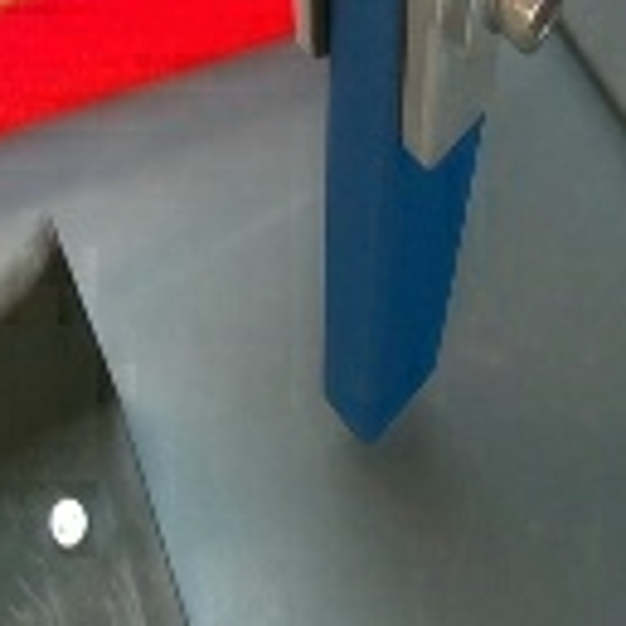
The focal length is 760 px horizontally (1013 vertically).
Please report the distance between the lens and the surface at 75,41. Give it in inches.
11.1 in
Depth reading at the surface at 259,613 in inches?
9.1 in
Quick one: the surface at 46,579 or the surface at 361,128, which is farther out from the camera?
the surface at 46,579
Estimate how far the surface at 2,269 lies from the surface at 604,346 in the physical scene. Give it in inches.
8.5 in
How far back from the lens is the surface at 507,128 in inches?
11.7 in
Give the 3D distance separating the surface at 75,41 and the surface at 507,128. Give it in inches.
6.7 in
